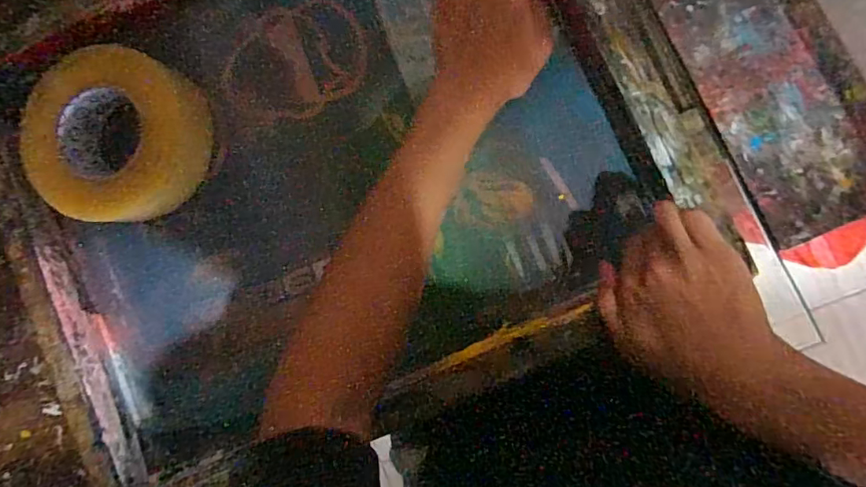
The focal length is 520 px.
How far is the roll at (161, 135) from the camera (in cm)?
46.4
